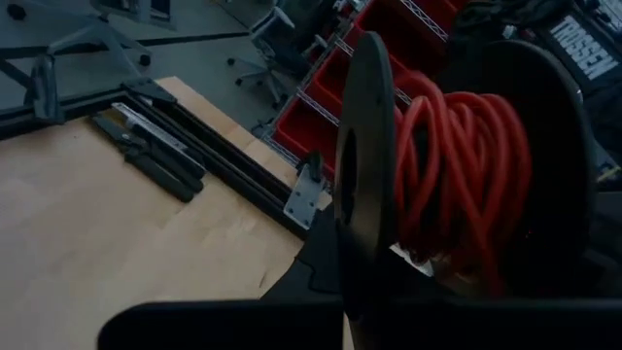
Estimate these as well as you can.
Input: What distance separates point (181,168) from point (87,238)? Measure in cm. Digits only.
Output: 14.9
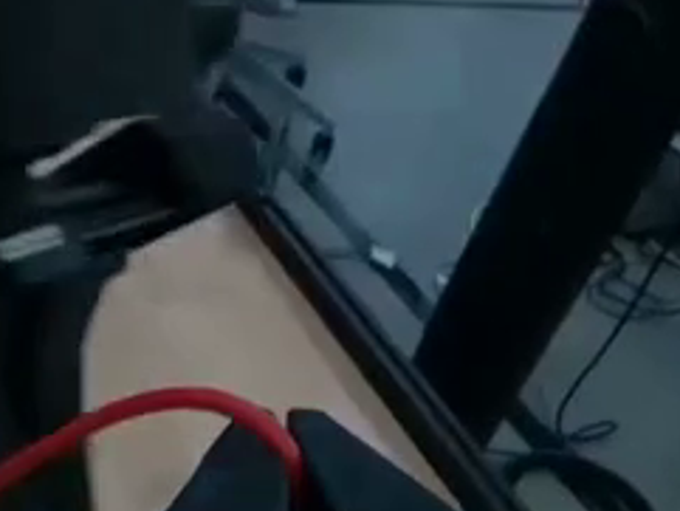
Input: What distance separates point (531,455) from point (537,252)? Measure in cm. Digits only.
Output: 76.0
